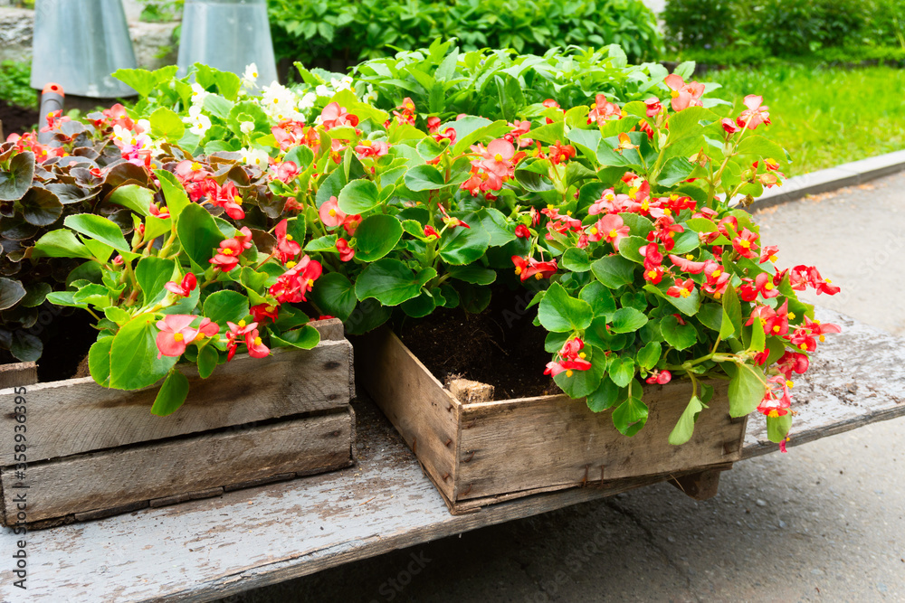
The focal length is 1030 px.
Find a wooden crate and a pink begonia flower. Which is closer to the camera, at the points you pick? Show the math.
Wooden crate: at (538, 435), depth ≈ 105.9 cm
Pink begonia flower: at (181, 333), depth ≈ 90.7 cm
Compare the depths: 90.7 < 105.9
Answer: pink begonia flower
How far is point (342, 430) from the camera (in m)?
1.092
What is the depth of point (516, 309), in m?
1.260
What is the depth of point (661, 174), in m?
1.120
